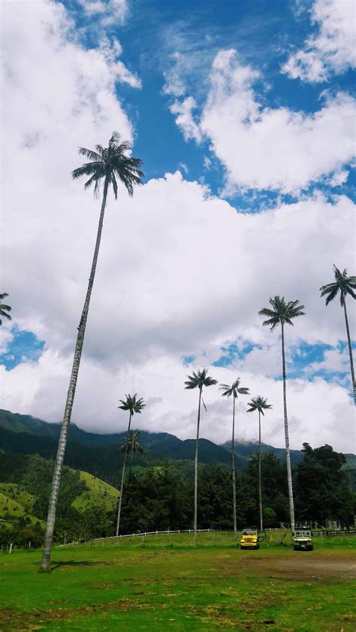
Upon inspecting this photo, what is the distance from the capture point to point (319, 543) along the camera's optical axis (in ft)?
151

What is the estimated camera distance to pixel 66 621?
1220cm

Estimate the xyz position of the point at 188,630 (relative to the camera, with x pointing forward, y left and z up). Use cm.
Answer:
(1089, -27, -843)

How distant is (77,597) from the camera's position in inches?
642

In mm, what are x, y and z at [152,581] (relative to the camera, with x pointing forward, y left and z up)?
(20594, 1311, -13438)

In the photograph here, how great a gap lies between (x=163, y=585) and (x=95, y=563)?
46.7ft

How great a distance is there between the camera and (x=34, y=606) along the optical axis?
14.4m

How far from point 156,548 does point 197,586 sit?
33782mm

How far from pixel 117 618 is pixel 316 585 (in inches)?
442

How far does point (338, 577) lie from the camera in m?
21.7

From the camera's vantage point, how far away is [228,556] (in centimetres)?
3638

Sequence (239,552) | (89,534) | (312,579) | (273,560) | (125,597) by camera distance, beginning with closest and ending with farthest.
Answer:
(125,597) < (312,579) < (273,560) < (239,552) < (89,534)

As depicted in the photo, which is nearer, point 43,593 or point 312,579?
point 43,593

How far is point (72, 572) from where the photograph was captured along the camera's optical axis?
25000mm

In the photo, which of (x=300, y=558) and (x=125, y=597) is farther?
(x=300, y=558)

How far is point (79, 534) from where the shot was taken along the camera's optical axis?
77.1 meters

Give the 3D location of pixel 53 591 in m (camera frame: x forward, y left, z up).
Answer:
(17.62, 5.38, -11.96)

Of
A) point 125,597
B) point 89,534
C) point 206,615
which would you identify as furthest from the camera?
point 89,534

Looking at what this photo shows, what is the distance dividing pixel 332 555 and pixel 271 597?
23.6 meters

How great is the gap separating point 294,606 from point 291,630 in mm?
3574

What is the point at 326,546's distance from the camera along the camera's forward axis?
44188mm

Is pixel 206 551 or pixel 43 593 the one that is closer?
pixel 43 593

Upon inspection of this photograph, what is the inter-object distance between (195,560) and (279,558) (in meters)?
6.81
